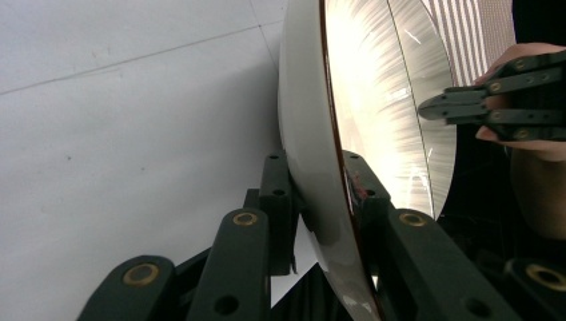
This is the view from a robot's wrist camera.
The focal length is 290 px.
**Question:** Please determine how far apart the spot at <88, 104> and the spot at <505, 139> are. I need it in centimeters. No need to be exact. Digits only.
**Answer:** 26

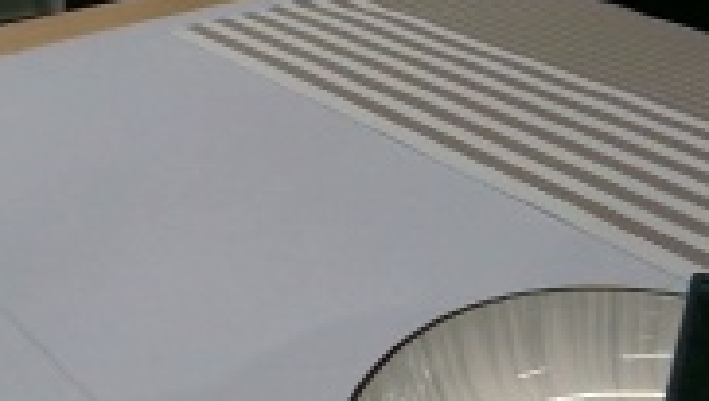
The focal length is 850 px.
**Question:** Please determine how far apart the spot at <40, 325> and the spot at <161, 383> are. I need it in centimeters. No need to be exact. Digits only.
**Answer:** 5

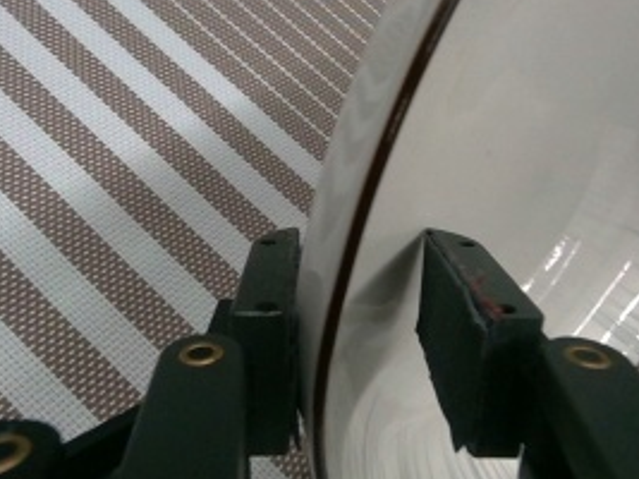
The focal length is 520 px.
**Question:** Please determine how far apart the spot at <250, 192> and the spot at <116, 386> are. I need it in centimeters. No need to be exact. Digits only.
**Answer:** 8

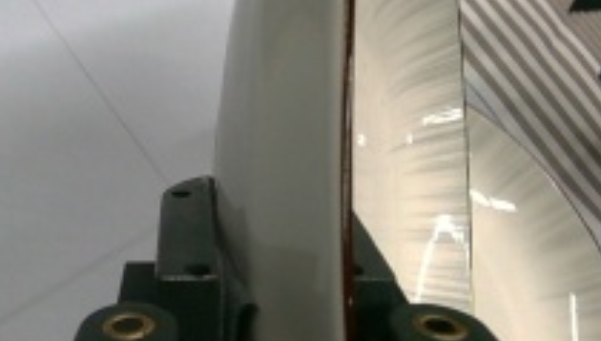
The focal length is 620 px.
**Question:** Please determine how far apart the spot at <379, 216> and the spot at <559, 167> are. I need it in centimeters. No need to be exact. Digits only.
**Answer:** 21

